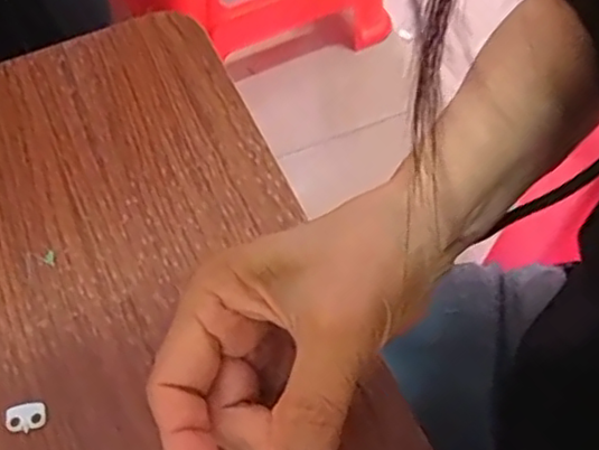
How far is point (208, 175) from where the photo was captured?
39.4 cm

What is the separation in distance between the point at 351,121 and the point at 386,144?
0.336 feet

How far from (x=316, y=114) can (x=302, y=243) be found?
96.1 cm

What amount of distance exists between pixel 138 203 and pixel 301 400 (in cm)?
19.8

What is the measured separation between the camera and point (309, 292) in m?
0.230

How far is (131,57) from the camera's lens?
17.53 inches

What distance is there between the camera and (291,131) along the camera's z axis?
3.889 feet

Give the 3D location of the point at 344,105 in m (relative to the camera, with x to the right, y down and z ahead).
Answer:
(0.071, -0.196, 1.197)

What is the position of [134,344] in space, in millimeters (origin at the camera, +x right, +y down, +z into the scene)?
(-82, 59, 338)

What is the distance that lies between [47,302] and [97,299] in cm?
2.6

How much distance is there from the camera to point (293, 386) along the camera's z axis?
22.4cm

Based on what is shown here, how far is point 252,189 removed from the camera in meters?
0.388

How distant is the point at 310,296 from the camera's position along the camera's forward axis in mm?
230

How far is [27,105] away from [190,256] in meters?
0.154

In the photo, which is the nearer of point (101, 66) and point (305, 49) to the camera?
point (101, 66)

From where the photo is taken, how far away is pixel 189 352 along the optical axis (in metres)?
0.242

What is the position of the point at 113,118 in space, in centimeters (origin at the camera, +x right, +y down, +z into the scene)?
(-11.2, -6.4, 42.0)

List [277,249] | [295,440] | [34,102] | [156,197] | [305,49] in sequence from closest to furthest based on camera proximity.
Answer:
1. [295,440]
2. [277,249]
3. [156,197]
4. [34,102]
5. [305,49]

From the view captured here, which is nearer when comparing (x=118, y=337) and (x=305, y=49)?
(x=118, y=337)

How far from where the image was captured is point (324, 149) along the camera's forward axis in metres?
1.127

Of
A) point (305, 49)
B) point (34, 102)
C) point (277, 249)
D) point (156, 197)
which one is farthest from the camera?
point (305, 49)

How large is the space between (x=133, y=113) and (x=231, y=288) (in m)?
0.215

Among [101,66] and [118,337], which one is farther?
[101,66]
